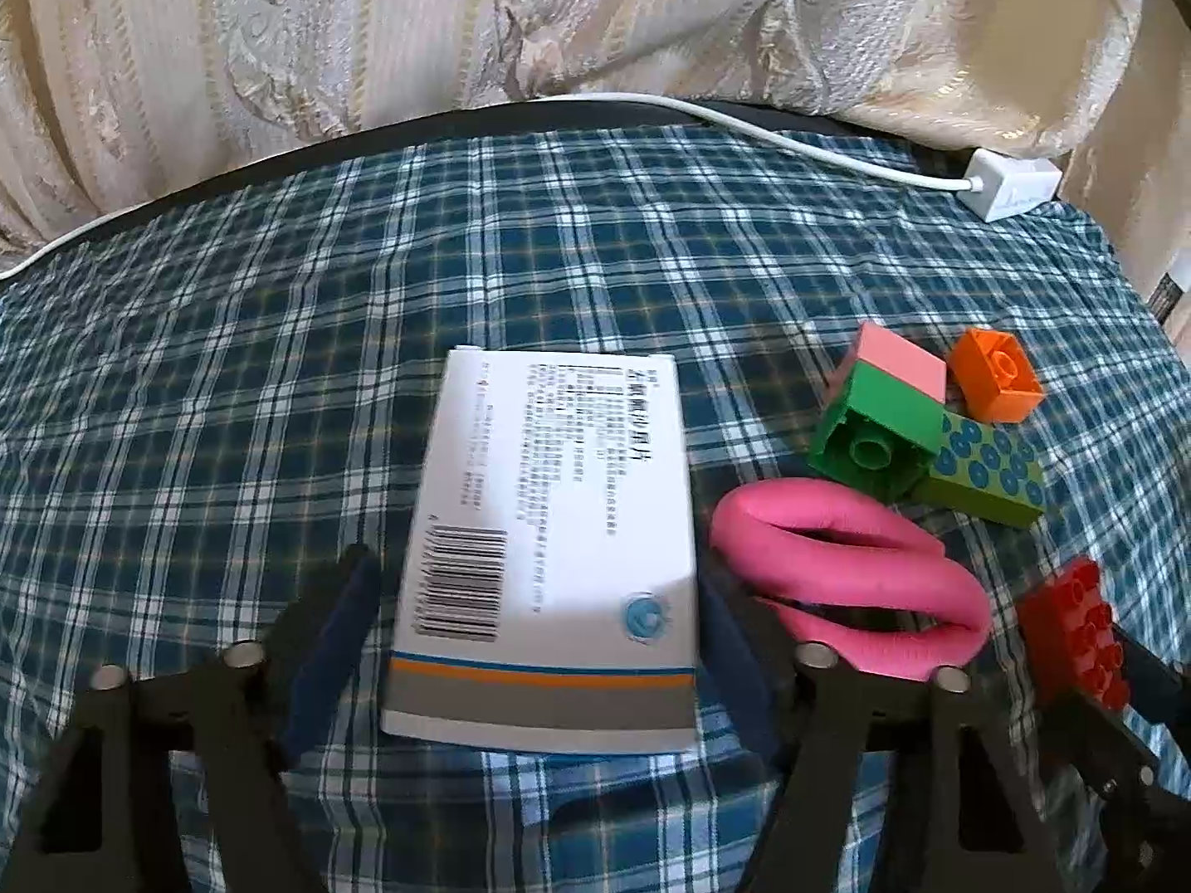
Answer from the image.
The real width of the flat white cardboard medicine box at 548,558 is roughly 0.06 m.
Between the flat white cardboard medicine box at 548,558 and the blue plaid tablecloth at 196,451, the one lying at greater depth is the blue plaid tablecloth.
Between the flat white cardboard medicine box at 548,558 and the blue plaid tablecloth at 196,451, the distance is 0.13 m.
